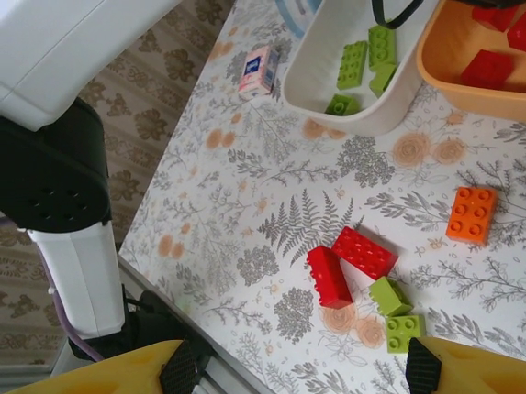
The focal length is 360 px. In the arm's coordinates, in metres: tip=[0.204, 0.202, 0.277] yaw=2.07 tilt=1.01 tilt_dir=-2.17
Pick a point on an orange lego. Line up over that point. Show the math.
Orange lego: at (474, 205)
Spot straight below the gripper: (489, 367)
Error right in the picture ≈ 0.019 m, after correcting for the viewing angle (in raw pixels, the point is left of the landing spot)
Error up in the picture ≈ 0.132 m
Picture right, in the arm's axes = (cos(yaw), sin(yaw)) = (cos(2.07), sin(2.07)) = (-0.479, 0.878)
Picture up, in the arm's axes = (-sin(yaw), cos(yaw)) = (-0.878, -0.479)
Move = error right × picture right + error up × picture up = 0.019 × (-0.479, 0.878) + 0.132 × (-0.878, -0.479) = (-0.125, -0.047) m
Goal = tip + move = (0.204, 0.202) + (-0.125, -0.047) = (0.079, 0.155) m
Length of the move = √((-0.125)² + (-0.047)²) = 0.134 m
Lined up to begin with (within 0.02 m)? 0.134 ≥ 0.02, so no
